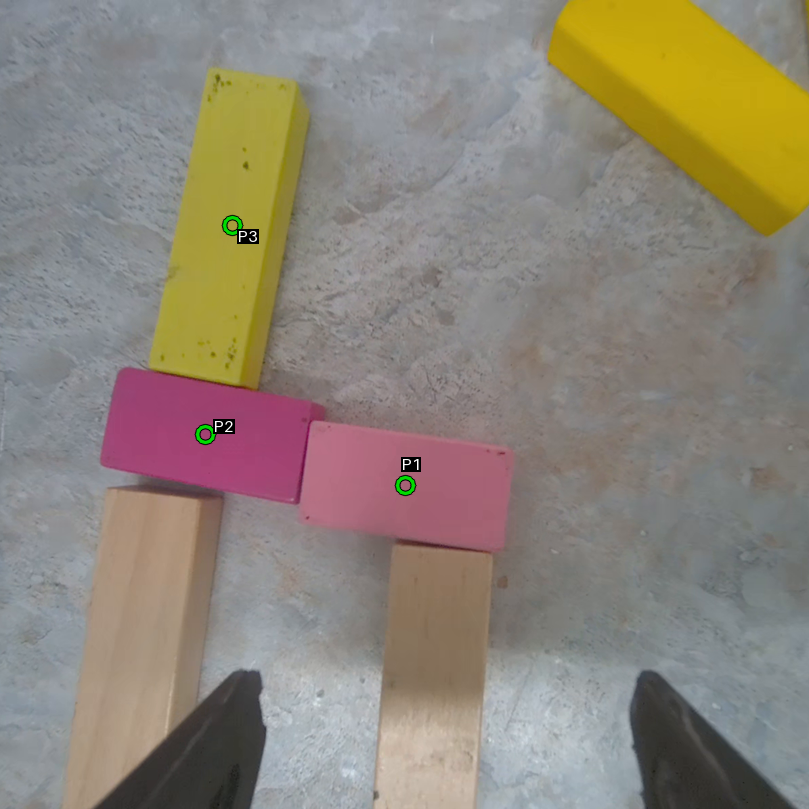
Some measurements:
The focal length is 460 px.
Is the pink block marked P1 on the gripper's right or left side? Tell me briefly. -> The pink block marked P1? left.
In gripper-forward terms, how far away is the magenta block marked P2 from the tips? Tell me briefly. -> 60mm forward.
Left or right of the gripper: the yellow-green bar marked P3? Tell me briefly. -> I'm going with left.
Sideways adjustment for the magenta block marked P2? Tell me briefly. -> Maybe 72mm left.
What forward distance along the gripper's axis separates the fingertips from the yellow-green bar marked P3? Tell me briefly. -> 89mm in the pointing direction.
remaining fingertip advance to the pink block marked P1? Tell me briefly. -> 51mm forward.
